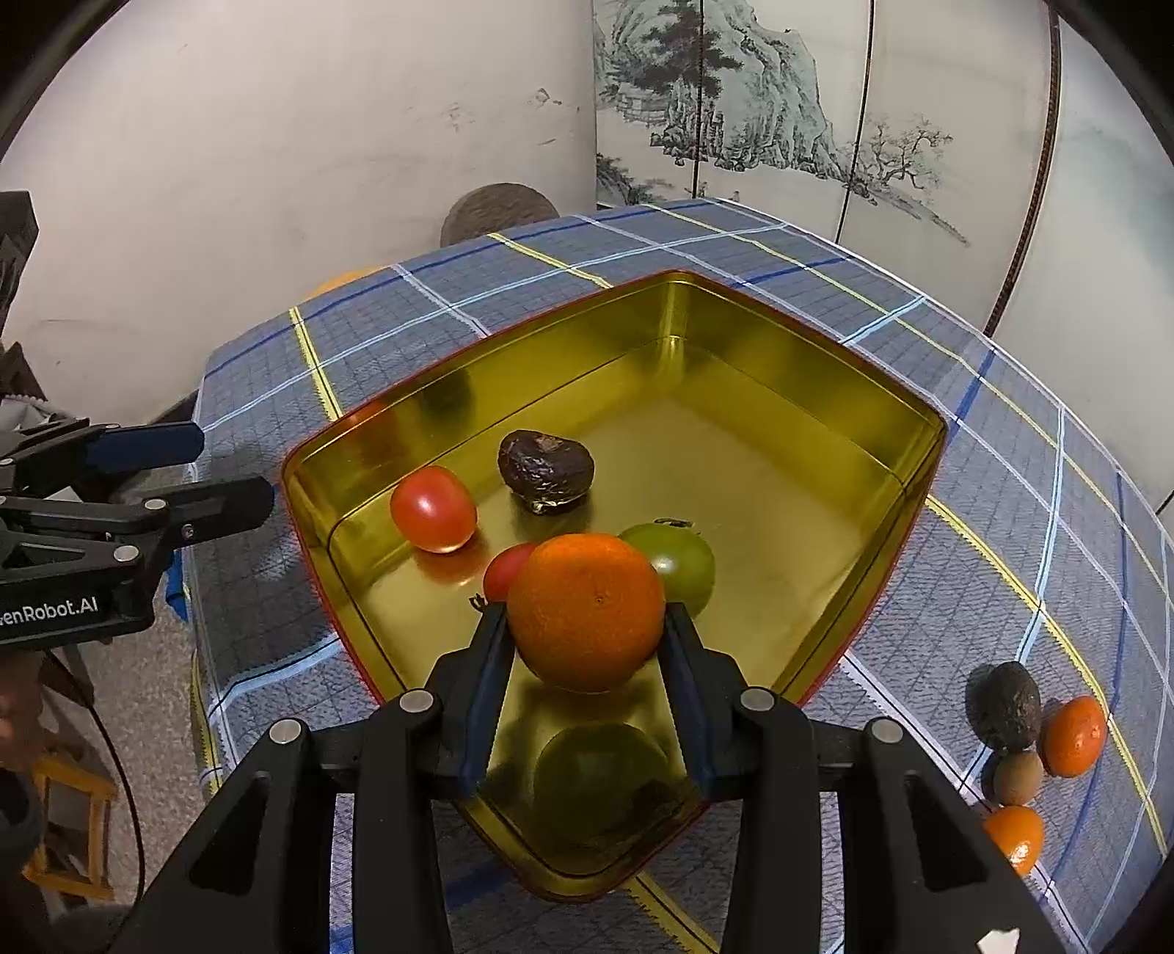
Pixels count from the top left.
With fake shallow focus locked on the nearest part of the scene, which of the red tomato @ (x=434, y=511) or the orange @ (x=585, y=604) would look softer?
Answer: the red tomato
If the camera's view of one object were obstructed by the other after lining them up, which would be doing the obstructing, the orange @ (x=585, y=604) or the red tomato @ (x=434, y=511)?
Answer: the orange
